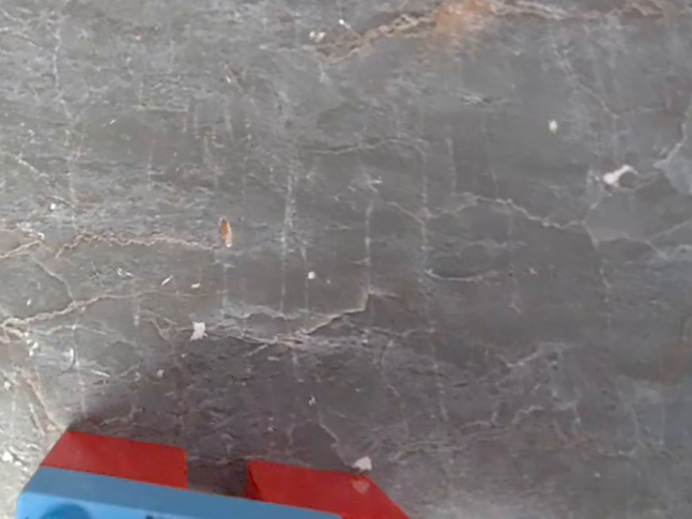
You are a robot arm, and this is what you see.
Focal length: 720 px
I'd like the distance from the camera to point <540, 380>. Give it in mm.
208
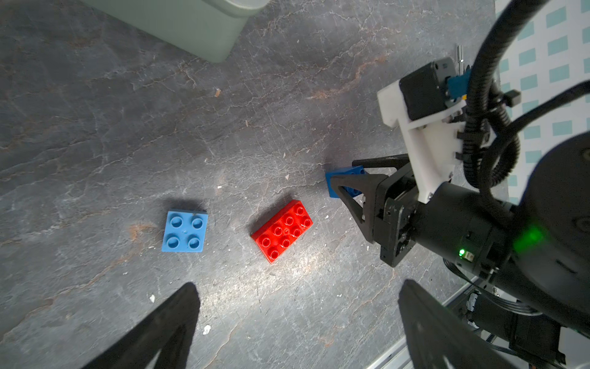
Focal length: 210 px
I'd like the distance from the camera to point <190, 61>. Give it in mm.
199
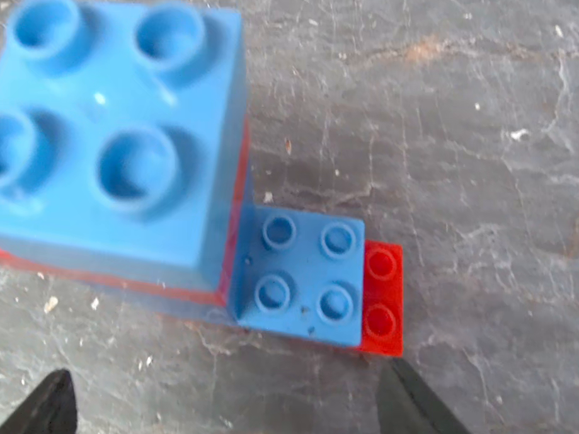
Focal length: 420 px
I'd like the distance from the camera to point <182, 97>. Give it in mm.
50
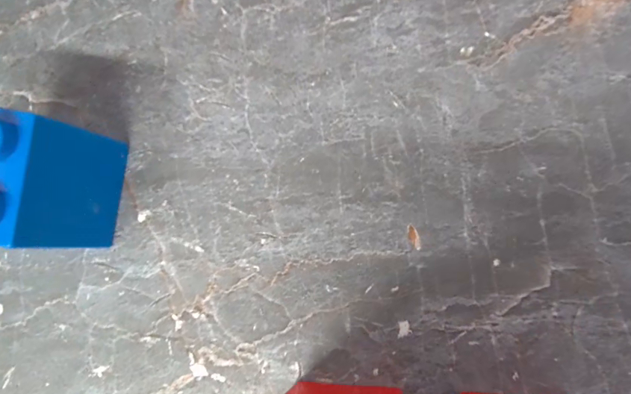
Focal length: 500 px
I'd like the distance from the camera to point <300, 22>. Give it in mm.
162
